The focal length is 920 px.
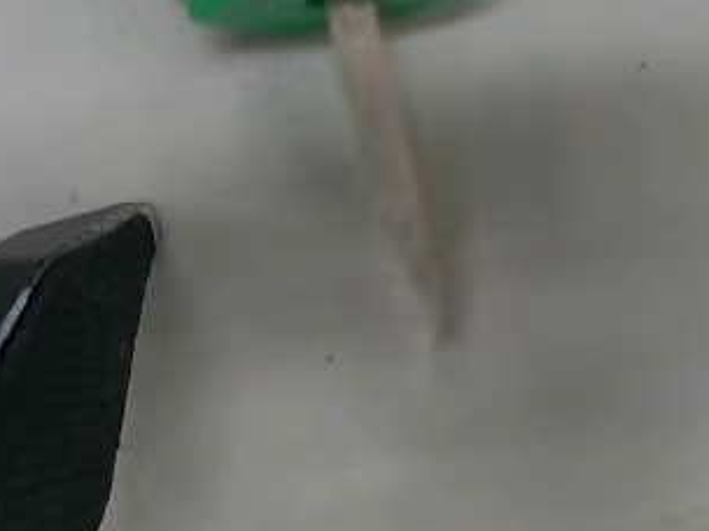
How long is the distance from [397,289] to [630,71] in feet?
0.12

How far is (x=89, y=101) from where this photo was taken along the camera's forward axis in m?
0.10

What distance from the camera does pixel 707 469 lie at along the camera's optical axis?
107mm

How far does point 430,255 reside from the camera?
10.3 centimetres

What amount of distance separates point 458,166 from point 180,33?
3.5 cm

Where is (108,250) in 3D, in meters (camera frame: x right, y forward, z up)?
(-0.024, 0.089, 0.002)

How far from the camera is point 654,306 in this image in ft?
0.35

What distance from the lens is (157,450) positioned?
106 millimetres

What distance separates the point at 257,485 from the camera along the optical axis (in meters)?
0.11

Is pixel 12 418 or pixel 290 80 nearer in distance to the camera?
pixel 12 418

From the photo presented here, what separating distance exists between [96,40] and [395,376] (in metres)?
0.05

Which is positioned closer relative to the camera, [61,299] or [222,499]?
[61,299]

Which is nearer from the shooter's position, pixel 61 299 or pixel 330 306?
pixel 61 299

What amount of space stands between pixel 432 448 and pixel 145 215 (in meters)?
0.04

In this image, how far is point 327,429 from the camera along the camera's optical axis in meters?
0.11

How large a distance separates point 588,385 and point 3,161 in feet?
0.23

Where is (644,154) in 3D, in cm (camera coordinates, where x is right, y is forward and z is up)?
(3.4, 10.4, 1.3)

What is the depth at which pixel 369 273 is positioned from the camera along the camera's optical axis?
105 millimetres

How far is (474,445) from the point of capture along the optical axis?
0.352ft

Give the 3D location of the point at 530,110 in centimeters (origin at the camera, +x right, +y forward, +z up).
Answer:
(2.0, 10.3, 1.8)
